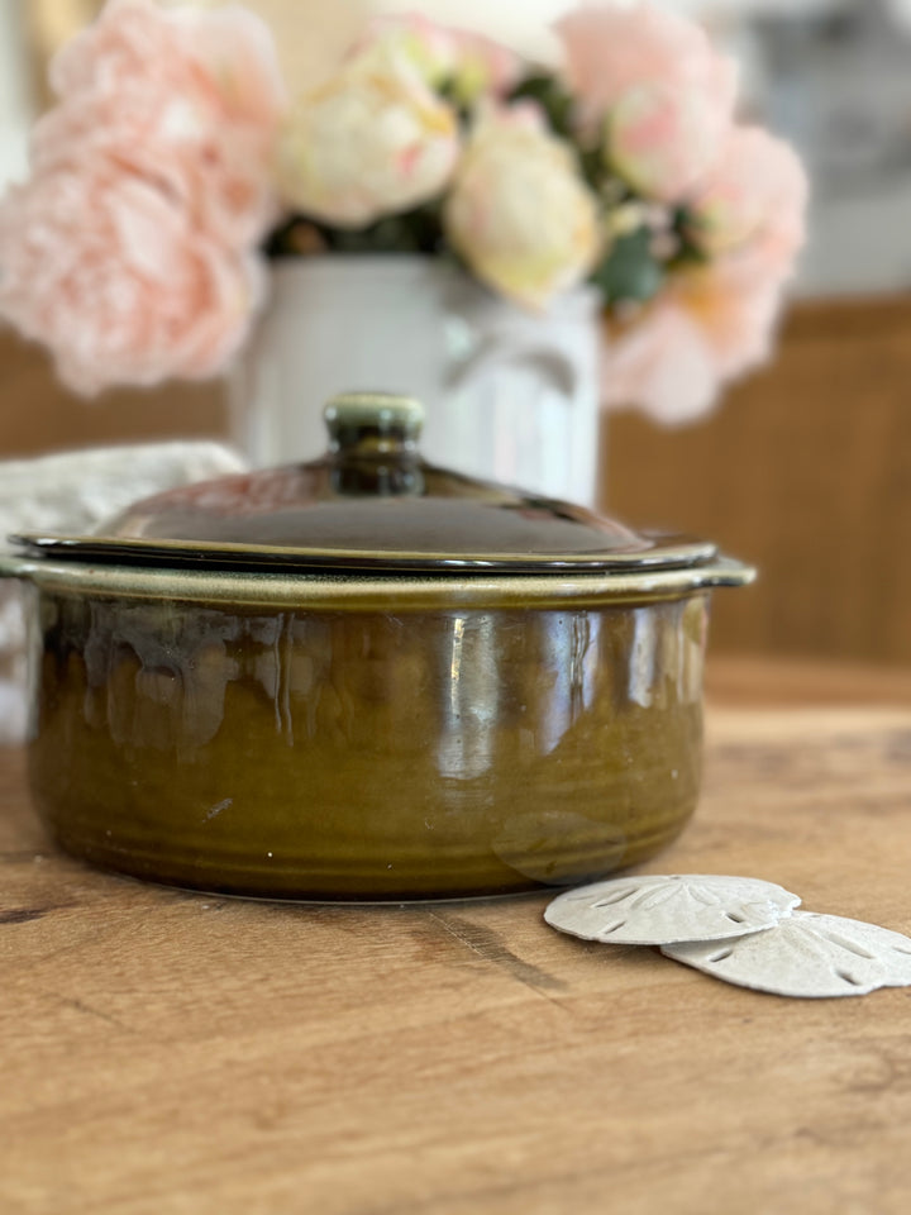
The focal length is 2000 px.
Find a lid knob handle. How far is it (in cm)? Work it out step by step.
Location: (373, 422)
Opposite edges: (325, 423), (423, 422)
Span in pixels = √((423 - 325)² + (423 - 422)²) = 98 px
Real span ≈ 3.1 cm
Depth = focal length × real span / span in pixels = 2000 × 3.1 / 98 = 63.3 cm
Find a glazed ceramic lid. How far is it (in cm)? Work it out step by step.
Location: (372, 515)
Opposite edges: (28, 535), (711, 546)
Span in pixels = √((711 - 28)² + (546 - 535)²) = 683 px
Real span ≈ 20.5 cm
Depth = focal length × real span / span in pixels = 2000 × 20.5 / 683 = 60.0 cm
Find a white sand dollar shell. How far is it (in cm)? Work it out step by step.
Location: (668, 909)
Opposite edges: (544, 914), (797, 901)
Span in pixels = √((797 - 544)² + (914 - 901)²) = 253 px
Real span ≈ 7.2 cm
Depth = focal length × real span / span in pixels = 2000 × 7.2 / 253 = 56.9 cm
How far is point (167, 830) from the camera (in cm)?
59.2
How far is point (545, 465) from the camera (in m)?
0.93
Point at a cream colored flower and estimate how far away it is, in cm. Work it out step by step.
Location: (523, 209)
Opposite edges: (497, 110), (545, 303)
Span in pixels = √((545 - 497)² + (303 - 110)²) = 199 px
Real span ≈ 8.4 cm
Depth = focal length × real span / span in pixels = 2000 × 8.4 / 199 = 84.4 cm
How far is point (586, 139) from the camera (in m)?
0.93
